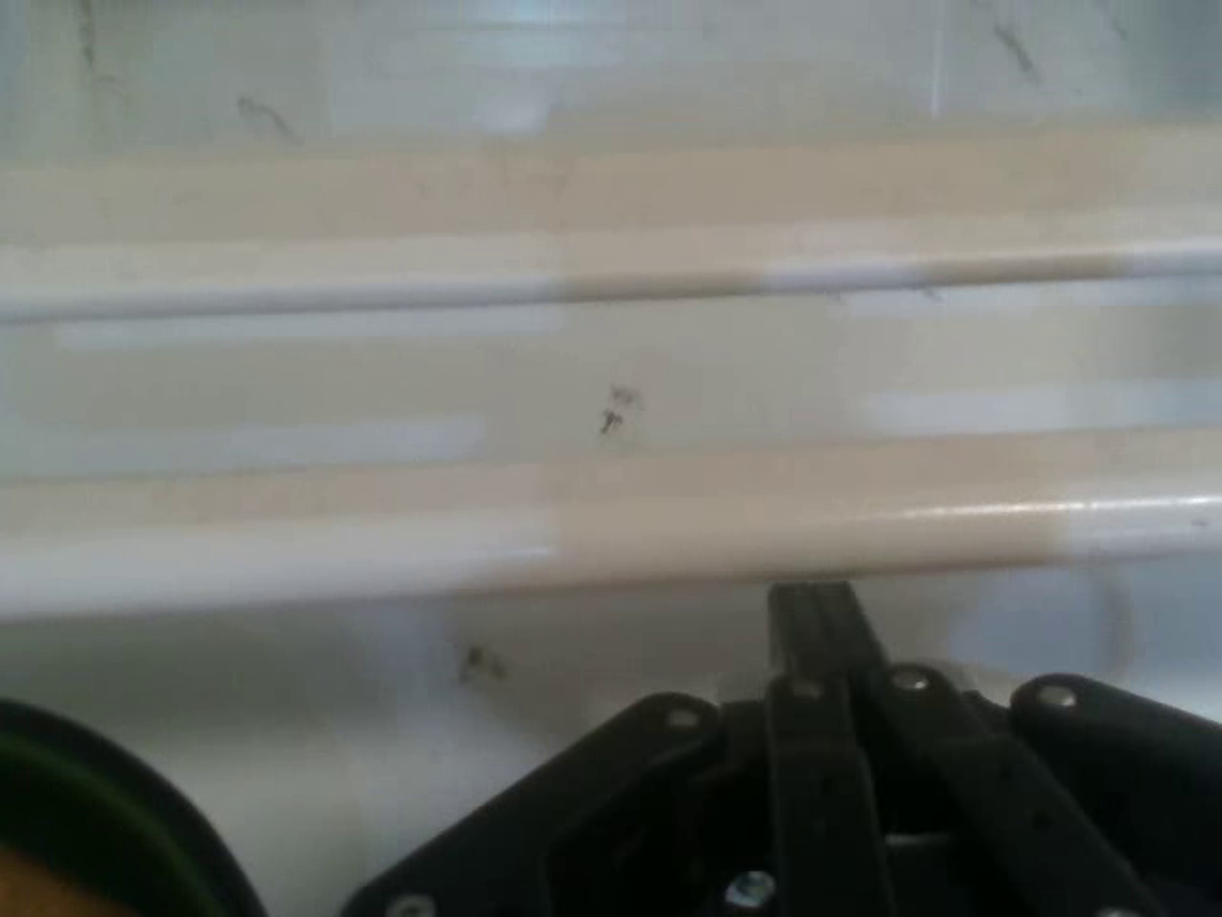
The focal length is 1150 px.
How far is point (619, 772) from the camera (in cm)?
12.1
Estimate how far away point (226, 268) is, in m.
0.15
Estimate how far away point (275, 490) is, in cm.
17.1
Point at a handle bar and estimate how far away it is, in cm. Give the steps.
Position in the image: (611, 543)
Edges: (607, 463), (614, 584)
Size in pixels = √((614 − 607)² + (584 − 463)²) = 121 px
Physical size ≈ 1.8 cm
Distance from the camera = focal length × physical size ÷ size in pixels = 1150 × 1.8 ÷ 121 = 17.1 cm
